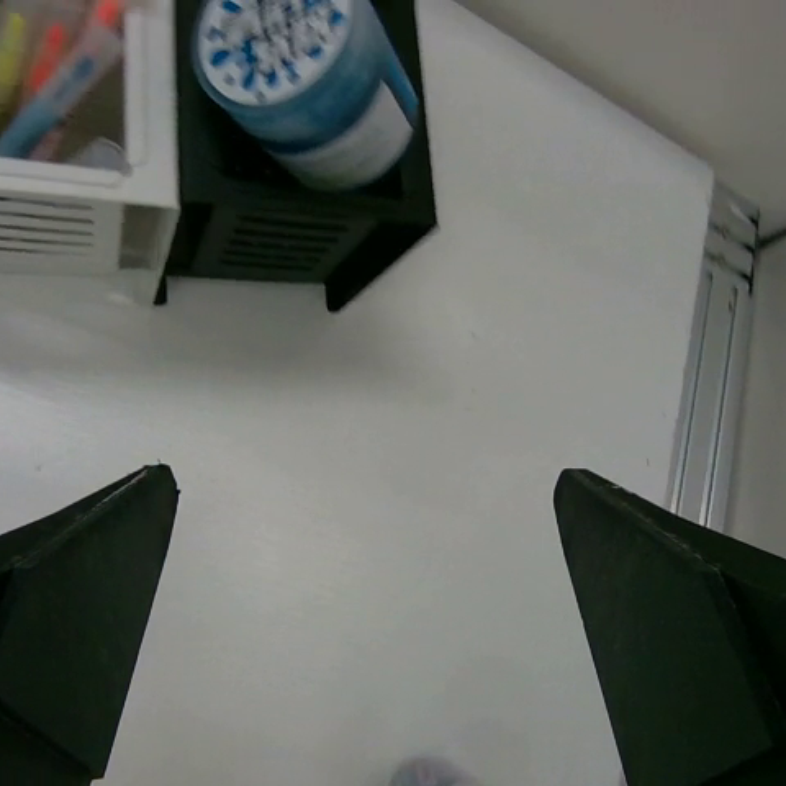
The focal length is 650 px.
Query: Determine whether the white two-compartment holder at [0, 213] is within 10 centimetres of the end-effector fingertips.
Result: no
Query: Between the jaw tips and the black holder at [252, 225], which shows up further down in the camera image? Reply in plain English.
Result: In the camera image, the jaw tips appear further down.
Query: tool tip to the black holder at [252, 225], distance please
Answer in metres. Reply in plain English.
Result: The straight-line distance between the gripper tips and the black holder at [252, 225] is 0.165 metres.
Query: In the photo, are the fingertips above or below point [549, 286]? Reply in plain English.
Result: In the photo, the fingertips are below point [549, 286].
